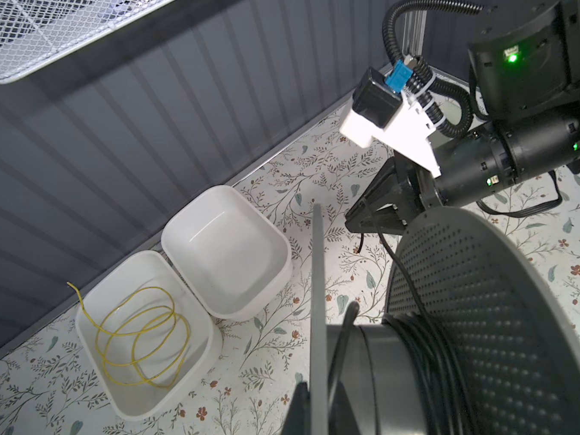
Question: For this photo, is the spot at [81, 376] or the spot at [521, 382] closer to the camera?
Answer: spot at [521, 382]

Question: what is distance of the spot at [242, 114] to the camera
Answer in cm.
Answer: 64.2

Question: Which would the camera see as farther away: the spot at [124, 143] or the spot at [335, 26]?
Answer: spot at [335, 26]

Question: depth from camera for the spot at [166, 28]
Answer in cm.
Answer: 48.3

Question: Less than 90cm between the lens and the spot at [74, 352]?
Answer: Yes

